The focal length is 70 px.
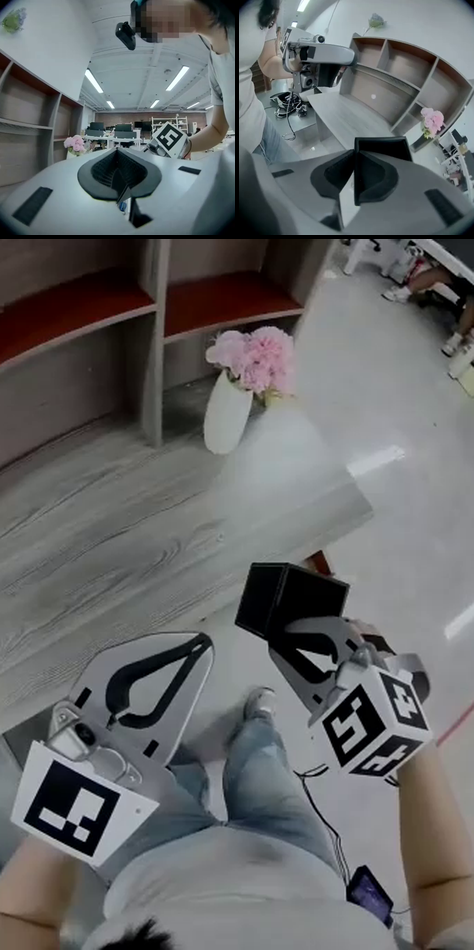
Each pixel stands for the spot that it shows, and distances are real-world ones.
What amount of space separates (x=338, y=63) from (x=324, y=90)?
1464 mm

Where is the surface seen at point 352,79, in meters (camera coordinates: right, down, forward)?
(-0.044, -0.406, 0.695)

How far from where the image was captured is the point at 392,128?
45.1cm

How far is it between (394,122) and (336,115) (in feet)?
1.59

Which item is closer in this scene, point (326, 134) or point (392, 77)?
point (392, 77)

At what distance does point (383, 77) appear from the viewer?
1.571 feet

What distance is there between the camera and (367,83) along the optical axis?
1.983 feet

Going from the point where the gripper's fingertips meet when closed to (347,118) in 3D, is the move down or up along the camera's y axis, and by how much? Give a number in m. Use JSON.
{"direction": "up", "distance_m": 0.045}

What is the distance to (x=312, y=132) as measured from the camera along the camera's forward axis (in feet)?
2.96

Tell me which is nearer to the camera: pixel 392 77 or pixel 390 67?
pixel 392 77

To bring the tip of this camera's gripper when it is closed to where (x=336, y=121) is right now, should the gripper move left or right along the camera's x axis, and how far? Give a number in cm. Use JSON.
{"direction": "left", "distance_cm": 11.3}

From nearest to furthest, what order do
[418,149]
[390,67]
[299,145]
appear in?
[418,149], [390,67], [299,145]

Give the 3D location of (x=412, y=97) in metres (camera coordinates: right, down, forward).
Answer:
(0.394, -0.138, 0.393)

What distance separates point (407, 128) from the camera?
0.48m

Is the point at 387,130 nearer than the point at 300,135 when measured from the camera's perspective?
Yes

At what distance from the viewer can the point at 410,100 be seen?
0.41m

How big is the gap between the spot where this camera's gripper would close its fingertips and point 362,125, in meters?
0.34

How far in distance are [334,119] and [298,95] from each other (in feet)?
3.84

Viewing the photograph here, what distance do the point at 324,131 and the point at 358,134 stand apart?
2.211ft

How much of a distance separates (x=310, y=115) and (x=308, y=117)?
4.9cm

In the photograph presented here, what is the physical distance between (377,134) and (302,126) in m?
0.86

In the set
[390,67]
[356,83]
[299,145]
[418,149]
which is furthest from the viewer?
[299,145]

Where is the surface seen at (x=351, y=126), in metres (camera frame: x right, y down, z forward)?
(-0.032, 0.054, 0.410)

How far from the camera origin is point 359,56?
0.54 m

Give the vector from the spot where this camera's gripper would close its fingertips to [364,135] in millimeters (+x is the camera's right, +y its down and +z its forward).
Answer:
(49, 53, 275)

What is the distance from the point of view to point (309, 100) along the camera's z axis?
487mm

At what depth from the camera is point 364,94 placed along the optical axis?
2.213 ft
